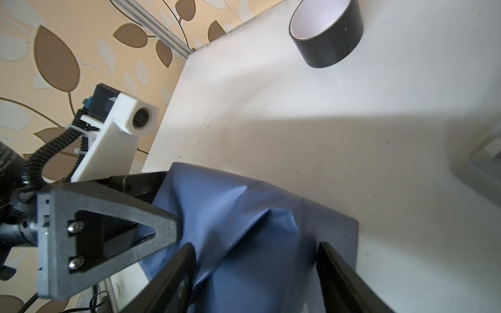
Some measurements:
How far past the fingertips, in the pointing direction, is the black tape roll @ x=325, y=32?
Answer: That'd be 7 inches.
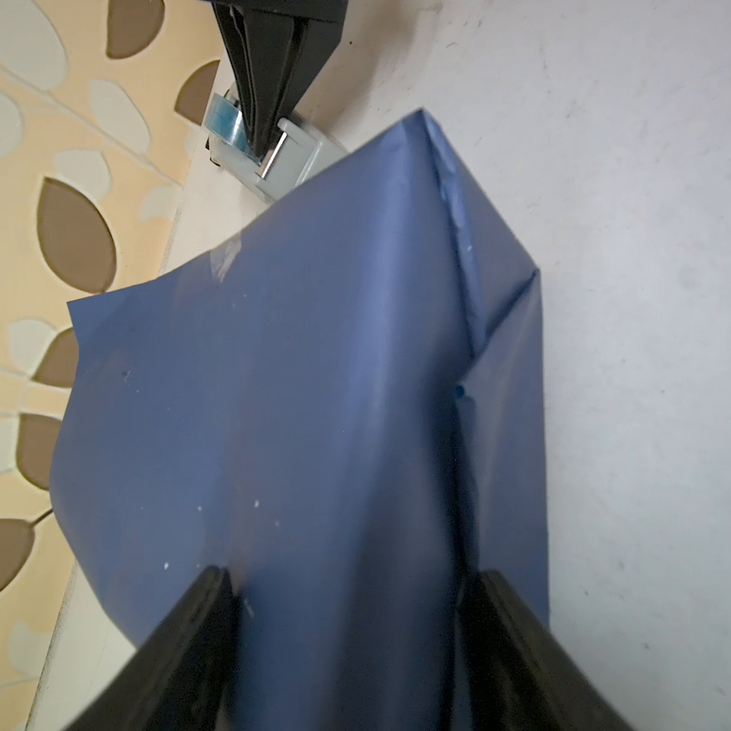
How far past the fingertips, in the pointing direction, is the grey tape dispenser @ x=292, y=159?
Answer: That'd be 8 inches.
